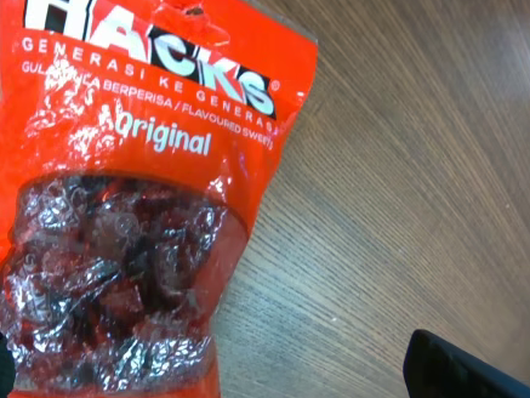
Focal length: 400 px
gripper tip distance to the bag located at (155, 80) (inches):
3.0
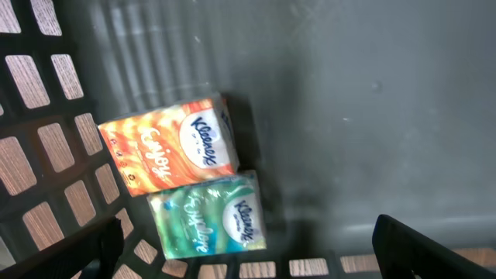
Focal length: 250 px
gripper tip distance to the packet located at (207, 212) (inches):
2.9
